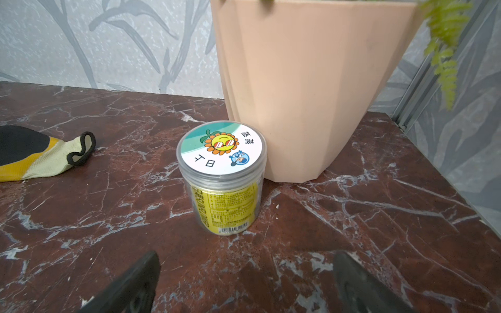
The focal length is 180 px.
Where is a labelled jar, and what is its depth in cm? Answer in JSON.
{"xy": [220, 176], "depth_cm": 13.9}
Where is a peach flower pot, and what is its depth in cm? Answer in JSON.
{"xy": [304, 89], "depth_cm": 14.5}
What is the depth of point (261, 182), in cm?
17.4
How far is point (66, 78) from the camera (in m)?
0.493
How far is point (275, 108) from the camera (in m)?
0.164
